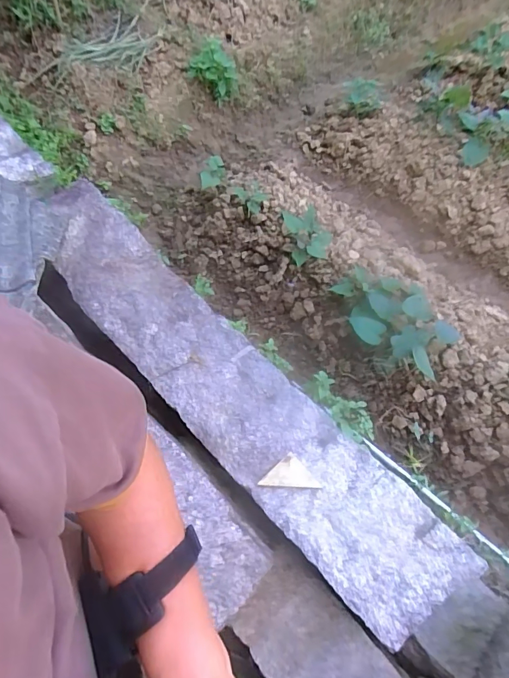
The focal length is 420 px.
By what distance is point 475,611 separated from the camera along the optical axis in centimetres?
86.9

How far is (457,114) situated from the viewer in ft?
6.88

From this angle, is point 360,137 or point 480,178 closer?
point 480,178

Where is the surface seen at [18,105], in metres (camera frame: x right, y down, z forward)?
(-1.064, -1.052, 1.902)

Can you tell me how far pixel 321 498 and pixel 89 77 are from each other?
2139mm

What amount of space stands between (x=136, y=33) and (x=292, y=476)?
7.446 ft

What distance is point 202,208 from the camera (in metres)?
2.03

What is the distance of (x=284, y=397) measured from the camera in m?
0.90

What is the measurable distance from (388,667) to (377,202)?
1981 mm

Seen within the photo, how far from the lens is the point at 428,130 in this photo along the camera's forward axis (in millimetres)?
2153

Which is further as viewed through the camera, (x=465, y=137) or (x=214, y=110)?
(x=214, y=110)

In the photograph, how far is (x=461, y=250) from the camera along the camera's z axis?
2.02 meters

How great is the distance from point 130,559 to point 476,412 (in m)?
1.53

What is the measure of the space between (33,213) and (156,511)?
3.194ft

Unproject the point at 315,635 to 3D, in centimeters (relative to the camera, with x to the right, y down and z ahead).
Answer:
(12.4, 60.4, 85.9)

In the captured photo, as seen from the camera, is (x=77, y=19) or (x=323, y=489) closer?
(x=323, y=489)

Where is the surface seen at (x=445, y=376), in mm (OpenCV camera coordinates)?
(717, 142, 1585)

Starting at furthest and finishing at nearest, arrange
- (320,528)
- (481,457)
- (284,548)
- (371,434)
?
(481,457)
(371,434)
(284,548)
(320,528)

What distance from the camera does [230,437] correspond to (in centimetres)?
87.7

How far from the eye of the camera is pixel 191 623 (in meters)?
0.30

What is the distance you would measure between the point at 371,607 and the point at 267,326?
1244mm

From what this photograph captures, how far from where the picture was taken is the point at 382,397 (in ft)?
5.49

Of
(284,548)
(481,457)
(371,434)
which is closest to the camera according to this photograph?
(284,548)
